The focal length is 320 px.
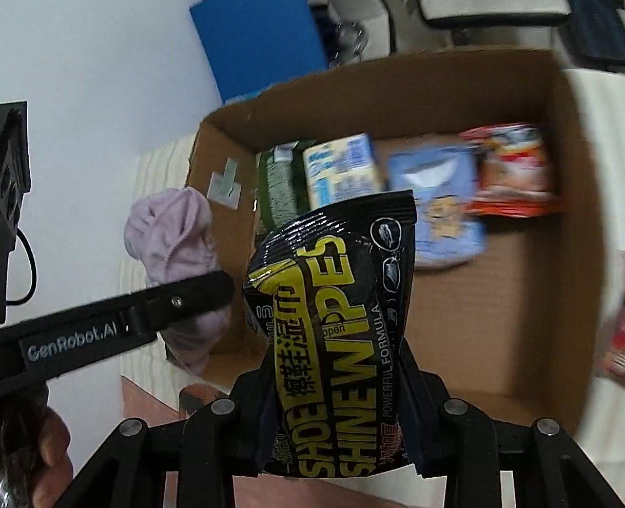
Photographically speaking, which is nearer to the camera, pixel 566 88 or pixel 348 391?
pixel 348 391

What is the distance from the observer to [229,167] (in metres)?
0.328

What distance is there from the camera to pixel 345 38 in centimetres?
70.3

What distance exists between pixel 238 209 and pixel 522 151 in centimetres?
28.7

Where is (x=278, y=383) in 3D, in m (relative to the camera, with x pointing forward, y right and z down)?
(0.093, -0.011, 0.040)

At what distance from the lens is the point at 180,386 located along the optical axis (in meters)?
0.447

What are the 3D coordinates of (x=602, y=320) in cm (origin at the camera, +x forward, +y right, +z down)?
(11.6, 16.0, 3.6)

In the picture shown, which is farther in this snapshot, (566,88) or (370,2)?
(370,2)

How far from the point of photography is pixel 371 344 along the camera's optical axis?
0.090 metres

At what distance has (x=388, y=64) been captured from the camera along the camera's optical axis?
0.634ft

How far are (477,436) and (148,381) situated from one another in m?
0.599

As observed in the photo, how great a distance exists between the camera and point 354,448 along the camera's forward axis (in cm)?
9.6

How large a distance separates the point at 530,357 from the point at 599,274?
0.121m

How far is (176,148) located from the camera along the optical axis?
520 millimetres

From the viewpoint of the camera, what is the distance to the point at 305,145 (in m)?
0.308

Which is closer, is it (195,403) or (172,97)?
(195,403)

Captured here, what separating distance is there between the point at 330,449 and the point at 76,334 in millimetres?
93
